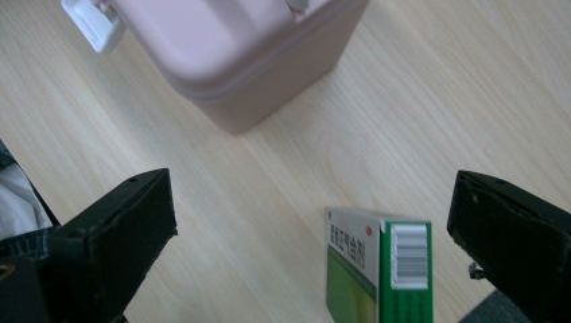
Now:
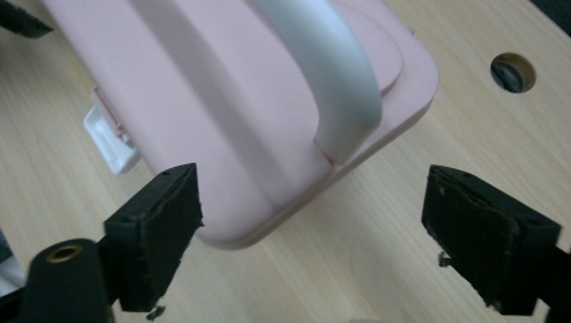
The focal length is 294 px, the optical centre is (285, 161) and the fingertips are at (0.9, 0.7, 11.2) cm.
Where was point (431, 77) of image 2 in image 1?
out of view
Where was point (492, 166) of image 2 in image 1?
[466, 72]
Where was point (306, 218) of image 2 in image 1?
[285, 118]
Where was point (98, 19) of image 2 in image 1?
out of view
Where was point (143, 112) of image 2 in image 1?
out of view
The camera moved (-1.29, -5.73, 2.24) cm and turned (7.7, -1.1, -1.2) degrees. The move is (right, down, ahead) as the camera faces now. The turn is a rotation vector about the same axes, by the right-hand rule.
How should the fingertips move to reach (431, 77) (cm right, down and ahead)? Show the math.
Match in image 1: out of view, so can't triangulate
Depth by eye ≈ 15.1 cm
Right of the camera = (x − centre x) × depth / focal length = (431 − 285) × 15.1 / 294 = 7.5 cm
Down from the camera = (y − centre y) × depth / focal length = (77 − 161) × 15.1 / 294 = -4.3 cm
From the fingertips = (right, down, depth) − fingertips = (7.5, -4.3, 15.1) − (0.9, 0.7, 11.2) = (6.6, -5.0, 3.9) cm
If I closed now, would that point be between the fingertips? no
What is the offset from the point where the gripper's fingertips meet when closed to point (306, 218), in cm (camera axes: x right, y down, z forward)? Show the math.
Match in image 1: (285, 118)
Lens distortion: small
Corrected for the turn = (285, 118) rotated by (-7.7, 1.1, 1.2) degrees = (291, 158)
Parallax in y = 158 − 218 = -60 px
Pixels from centre = 158 − 161 = -3 px
Depth = (focal length × move down − pixels from centre × move ahead) / parallax = (294 × (-5.73) − (-3) × 2.24) / (-60) = (-1684.62 − (-6.72)) / (-60) = -1677.9 / (-60) = 28.0 cm
Right of the camera = (x − centre x) × depth / focal length = (306 − 285) × 28.0 / 294 = 2.0 cm
Down from the camera = (y − centre y) × depth / focal length = (218 − 161) × 28.0 / 294 = 5.4 cm
From the fingertips = (right, down, depth) − fingertips = (2.0, 5.4, 28.0) − (0.9, 0.7, 11.2) = (1.1, 4.7, 16.8) cm
If I closed now, would that point be between the fingertips? no
